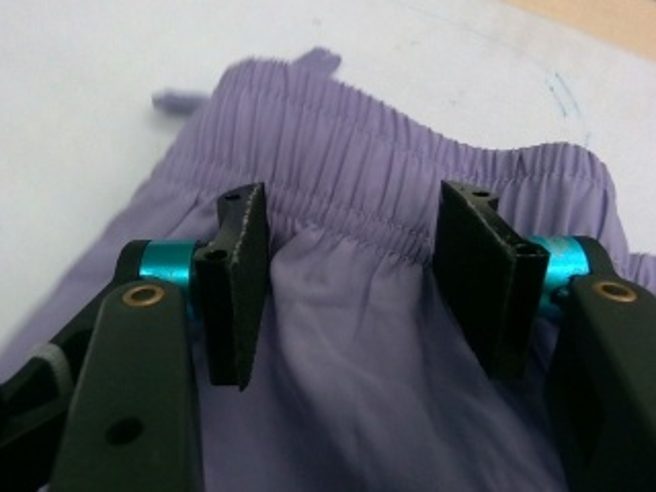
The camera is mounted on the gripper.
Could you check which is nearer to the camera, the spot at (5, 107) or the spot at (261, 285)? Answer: spot at (261, 285)
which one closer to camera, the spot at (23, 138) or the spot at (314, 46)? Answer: spot at (23, 138)
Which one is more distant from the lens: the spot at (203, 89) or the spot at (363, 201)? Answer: spot at (203, 89)
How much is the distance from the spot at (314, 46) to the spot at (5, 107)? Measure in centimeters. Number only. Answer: 10.2
